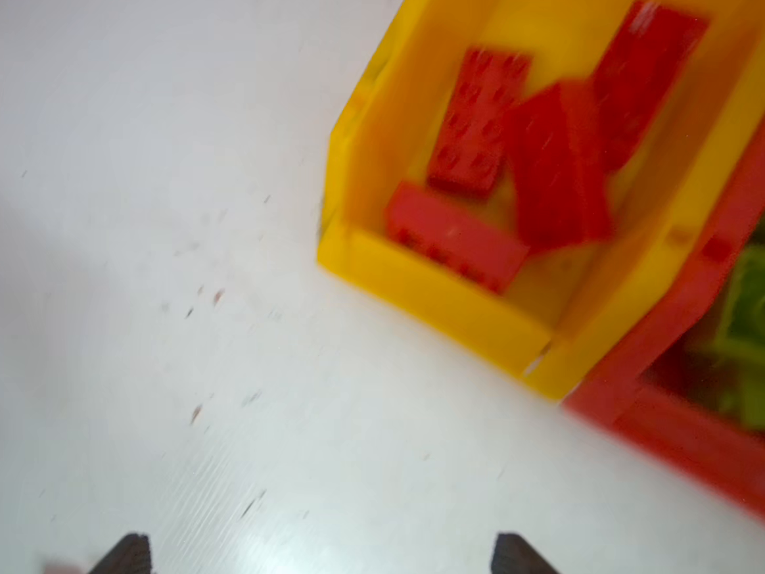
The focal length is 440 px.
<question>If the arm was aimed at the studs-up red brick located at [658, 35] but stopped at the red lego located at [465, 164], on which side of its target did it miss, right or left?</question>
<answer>left</answer>
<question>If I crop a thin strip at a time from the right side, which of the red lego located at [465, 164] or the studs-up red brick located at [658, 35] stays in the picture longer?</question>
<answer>the red lego</answer>
